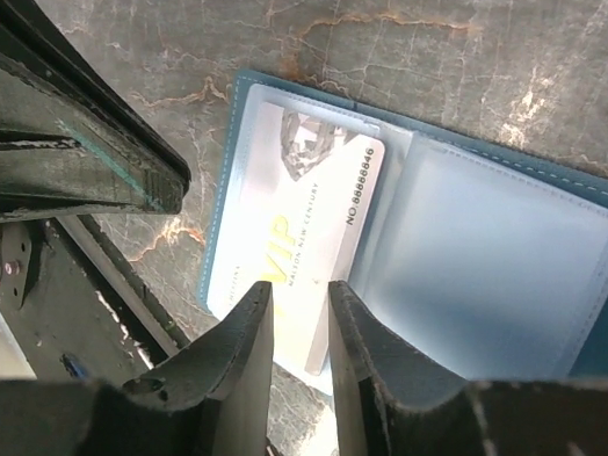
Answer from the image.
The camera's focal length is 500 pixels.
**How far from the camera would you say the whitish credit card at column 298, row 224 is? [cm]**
17.3 centimetres

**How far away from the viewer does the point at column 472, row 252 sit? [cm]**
13.5 centimetres

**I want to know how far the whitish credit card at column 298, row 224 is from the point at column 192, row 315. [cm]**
9.3 centimetres

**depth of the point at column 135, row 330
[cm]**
27.6 centimetres

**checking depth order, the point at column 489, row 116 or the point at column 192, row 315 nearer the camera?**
the point at column 489, row 116

